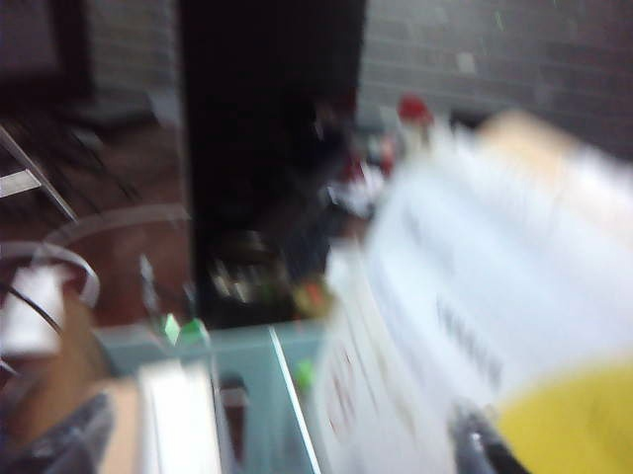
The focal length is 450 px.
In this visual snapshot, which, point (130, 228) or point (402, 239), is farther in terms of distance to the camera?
point (130, 228)

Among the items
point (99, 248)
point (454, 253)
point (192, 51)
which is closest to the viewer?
point (454, 253)

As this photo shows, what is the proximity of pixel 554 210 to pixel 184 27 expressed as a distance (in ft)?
1.123

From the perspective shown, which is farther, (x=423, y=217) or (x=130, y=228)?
(x=130, y=228)

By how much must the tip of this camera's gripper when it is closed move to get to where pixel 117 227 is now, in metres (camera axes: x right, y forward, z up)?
(-0.394, 0.782, 0.059)

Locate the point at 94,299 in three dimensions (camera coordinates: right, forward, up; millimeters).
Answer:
(-337, 661, -90)

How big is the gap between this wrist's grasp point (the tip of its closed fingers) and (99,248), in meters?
0.808

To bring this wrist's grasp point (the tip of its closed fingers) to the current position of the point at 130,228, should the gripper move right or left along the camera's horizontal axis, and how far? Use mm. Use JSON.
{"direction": "left", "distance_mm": 371}

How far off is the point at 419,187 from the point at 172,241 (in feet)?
2.206

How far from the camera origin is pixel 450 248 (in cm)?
23.5

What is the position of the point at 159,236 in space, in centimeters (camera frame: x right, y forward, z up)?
(-31.5, 85.8, 0.3)

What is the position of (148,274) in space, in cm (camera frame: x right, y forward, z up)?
(-28.7, 73.3, -5.8)

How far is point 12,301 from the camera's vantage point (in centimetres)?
63.3

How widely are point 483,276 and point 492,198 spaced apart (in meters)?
0.040

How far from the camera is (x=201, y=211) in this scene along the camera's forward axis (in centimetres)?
48.0

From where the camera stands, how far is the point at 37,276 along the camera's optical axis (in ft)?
2.293

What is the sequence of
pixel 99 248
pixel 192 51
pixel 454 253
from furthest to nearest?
pixel 99 248 > pixel 192 51 > pixel 454 253

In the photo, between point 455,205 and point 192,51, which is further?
point 192,51

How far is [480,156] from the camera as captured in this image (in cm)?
24.4

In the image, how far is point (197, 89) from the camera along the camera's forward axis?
43.1 centimetres

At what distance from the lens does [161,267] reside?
2.484 ft

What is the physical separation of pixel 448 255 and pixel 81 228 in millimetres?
809

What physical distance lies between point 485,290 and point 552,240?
37 millimetres

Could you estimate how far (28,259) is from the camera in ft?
2.415

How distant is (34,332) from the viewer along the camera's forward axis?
1.909ft

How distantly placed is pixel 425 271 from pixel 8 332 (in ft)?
1.893
